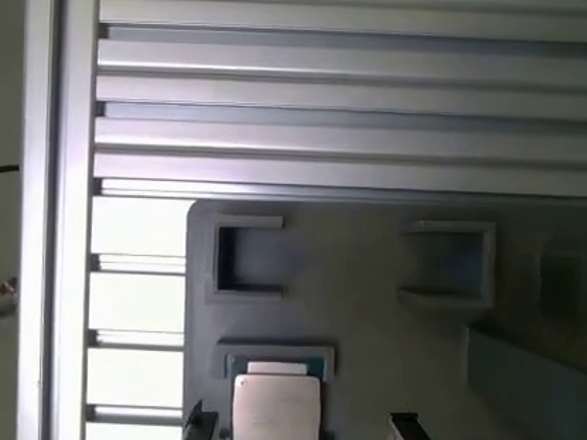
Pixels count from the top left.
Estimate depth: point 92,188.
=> 28.6 cm
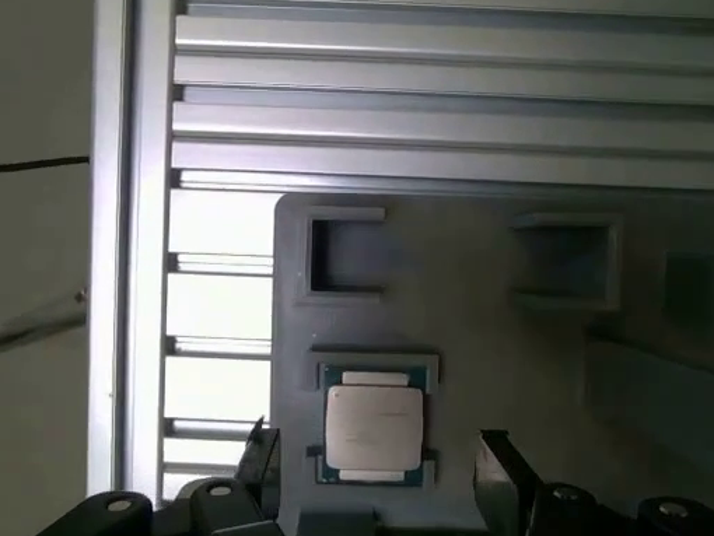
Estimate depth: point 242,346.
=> 26.0 cm
